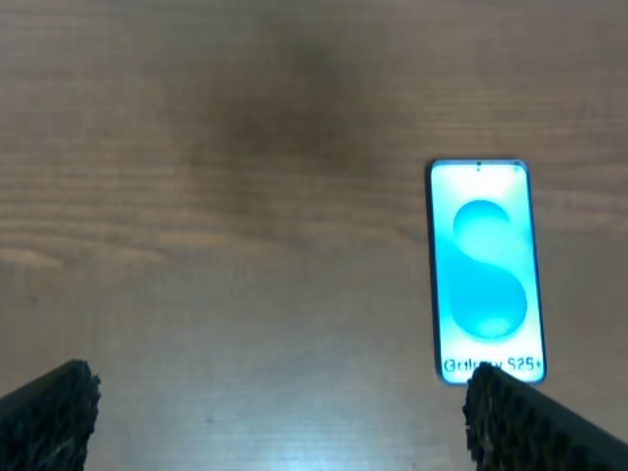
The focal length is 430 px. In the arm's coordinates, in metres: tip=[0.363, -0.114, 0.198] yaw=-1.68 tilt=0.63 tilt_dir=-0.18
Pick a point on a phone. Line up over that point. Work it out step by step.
Phone: at (482, 234)
Spot straight below the gripper: (267, 335)
Error right in the image ~ 0.152 m
Error up in the image ~ 0.072 m
Image right, in the arm's axes = (cos(yaw), sin(yaw)) = (cos(-1.68), sin(-1.68)) = (-0.109, -0.994)
Image up, in the arm's axes = (-sin(yaw), cos(yaw)) = (0.994, -0.109)
Move = error right * image right + error up * image up = 0.152 * (-0.109, -0.994) + 0.072 * (0.994, -0.109) = (0.055, -0.159) m
New position = tip + move = (0.363, -0.114) + (0.055, -0.159) = (0.418, -0.273) m
Distance to move = sqrt(0.055**2 + (-0.159)**2) = 0.168 m
Already lined up (within 0.02 m)? 0.168 >= 0.02, so no
